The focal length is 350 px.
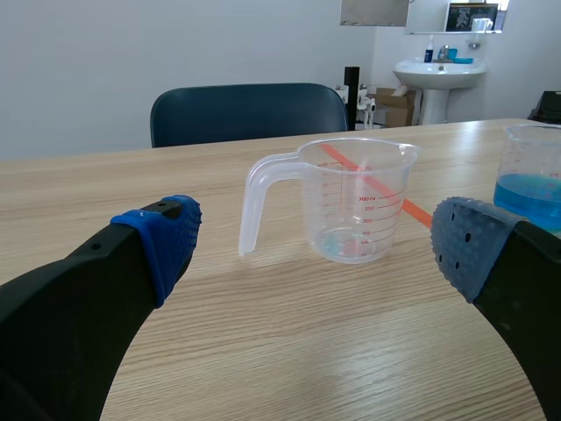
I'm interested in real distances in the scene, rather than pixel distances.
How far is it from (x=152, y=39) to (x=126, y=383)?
6.094 feet

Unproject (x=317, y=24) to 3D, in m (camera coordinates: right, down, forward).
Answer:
(0.215, -1.207, 2.144)

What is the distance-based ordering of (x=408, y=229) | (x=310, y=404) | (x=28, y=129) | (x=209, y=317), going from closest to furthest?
(x=310, y=404) → (x=209, y=317) → (x=408, y=229) → (x=28, y=129)

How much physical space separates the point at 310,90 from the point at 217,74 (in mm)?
1296

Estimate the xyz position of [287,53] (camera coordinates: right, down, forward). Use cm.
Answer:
(2.2, -100.2, 211.1)

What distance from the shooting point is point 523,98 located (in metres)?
2.329

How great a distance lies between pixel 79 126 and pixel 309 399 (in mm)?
1863

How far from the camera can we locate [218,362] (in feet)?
0.659

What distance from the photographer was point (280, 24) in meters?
2.013

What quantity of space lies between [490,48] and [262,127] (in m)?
2.290

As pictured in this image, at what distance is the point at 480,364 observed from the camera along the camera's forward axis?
19.8cm

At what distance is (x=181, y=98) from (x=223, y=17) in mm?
1357

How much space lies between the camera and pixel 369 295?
254mm

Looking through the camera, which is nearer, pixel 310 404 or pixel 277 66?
pixel 310 404

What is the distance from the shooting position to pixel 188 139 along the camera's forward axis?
73.7cm

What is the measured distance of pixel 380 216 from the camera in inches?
10.17

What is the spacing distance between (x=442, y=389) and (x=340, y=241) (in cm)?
12.4

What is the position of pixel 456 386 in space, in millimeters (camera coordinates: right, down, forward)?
(94, 93, 186)

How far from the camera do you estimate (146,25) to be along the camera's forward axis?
5.384ft

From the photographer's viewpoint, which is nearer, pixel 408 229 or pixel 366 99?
pixel 408 229

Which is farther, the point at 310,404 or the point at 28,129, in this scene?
the point at 28,129

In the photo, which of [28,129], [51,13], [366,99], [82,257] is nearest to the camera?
[82,257]

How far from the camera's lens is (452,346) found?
0.689ft
